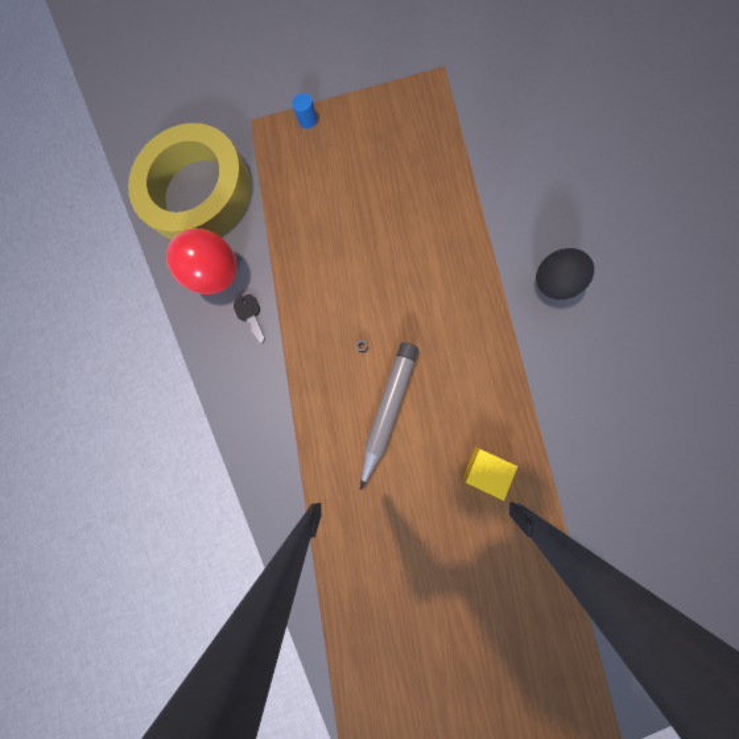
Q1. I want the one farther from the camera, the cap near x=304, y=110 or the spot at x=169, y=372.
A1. Of the cap near x=304, y=110 and the spot at x=169, y=372, the camera is farther from the spot at x=169, y=372.

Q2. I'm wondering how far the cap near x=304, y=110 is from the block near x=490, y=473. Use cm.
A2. distance from the block near x=490, y=473 to the cap near x=304, y=110 is roughly 37.1 cm

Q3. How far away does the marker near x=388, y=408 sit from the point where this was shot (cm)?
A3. The camera sees the marker near x=388, y=408 at a depth of 25.0 cm.

